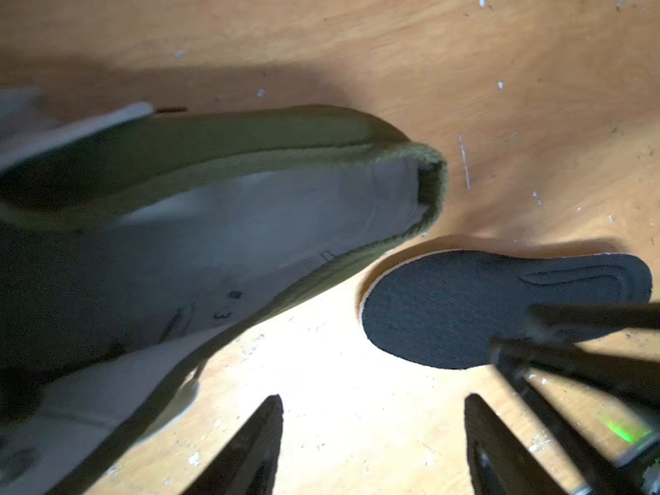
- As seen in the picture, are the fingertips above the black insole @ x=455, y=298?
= no
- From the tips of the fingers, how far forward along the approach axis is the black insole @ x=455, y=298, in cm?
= 8.9
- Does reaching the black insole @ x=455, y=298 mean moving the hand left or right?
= right
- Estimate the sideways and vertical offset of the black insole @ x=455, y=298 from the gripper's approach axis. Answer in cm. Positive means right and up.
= 5.9, -2.2
